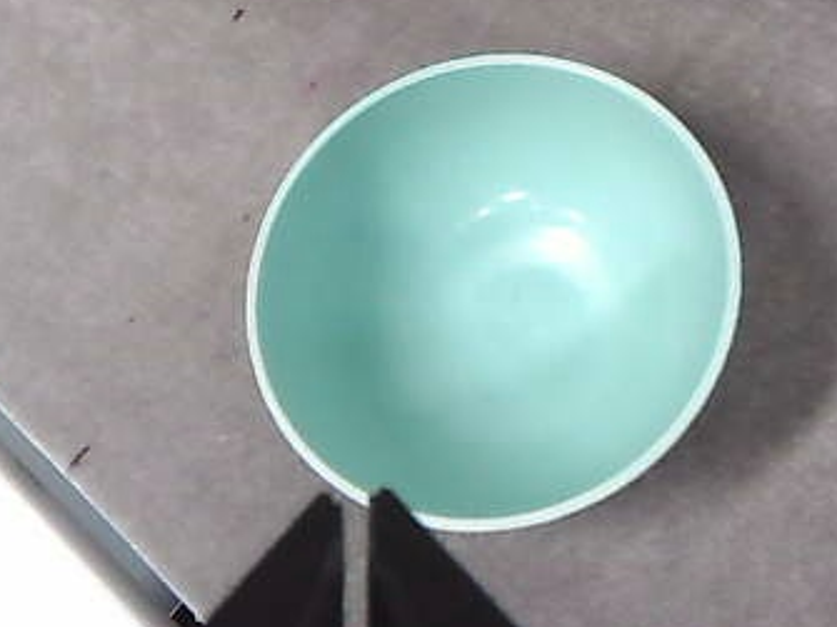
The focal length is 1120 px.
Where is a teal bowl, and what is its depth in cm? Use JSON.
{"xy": [493, 286], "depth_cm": 32.5}
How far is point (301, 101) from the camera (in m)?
0.371
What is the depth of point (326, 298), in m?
0.308
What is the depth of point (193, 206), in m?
0.372
